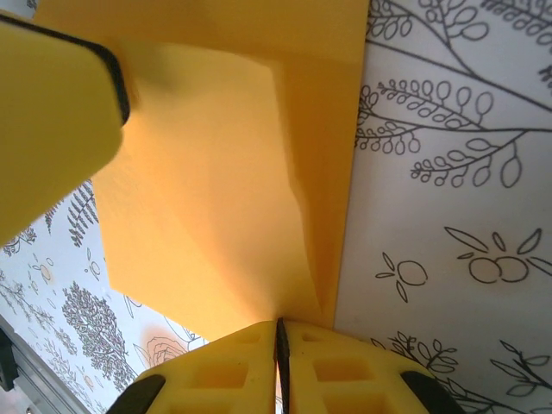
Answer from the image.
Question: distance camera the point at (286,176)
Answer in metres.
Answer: 0.073 m

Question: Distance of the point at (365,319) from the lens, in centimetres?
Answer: 7.7 cm

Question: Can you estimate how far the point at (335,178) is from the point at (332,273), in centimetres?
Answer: 2.3 cm

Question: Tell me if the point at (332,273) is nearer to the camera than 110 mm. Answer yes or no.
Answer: Yes

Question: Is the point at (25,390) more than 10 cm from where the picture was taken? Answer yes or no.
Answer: Yes

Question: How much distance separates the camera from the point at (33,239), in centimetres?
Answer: 17.0 cm

